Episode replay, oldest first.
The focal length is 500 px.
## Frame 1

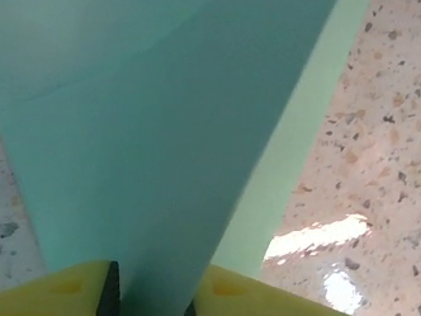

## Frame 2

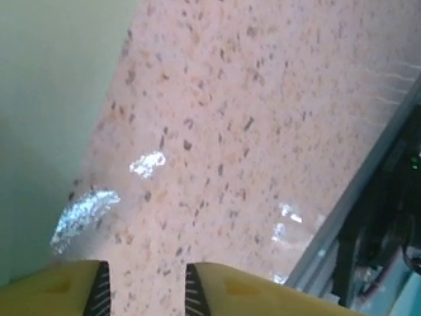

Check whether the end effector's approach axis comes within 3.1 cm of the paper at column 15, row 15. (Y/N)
N
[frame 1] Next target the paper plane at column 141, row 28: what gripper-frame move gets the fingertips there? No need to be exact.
Should be 0 cm to the left, 4 cm up and 5 cm forward.
